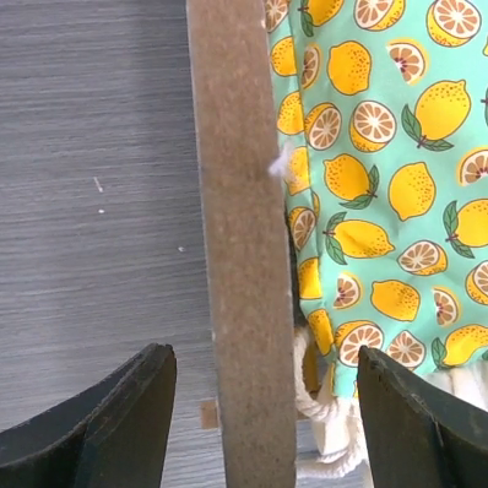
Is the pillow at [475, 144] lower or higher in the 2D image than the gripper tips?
In the 2D image, the pillow at [475, 144] appears higher than the gripper tips.
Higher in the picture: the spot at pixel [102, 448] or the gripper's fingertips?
The gripper's fingertips are higher in the picture.
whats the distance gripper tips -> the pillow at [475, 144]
The distance separating the pillow from the fingertips is 12.6 cm.
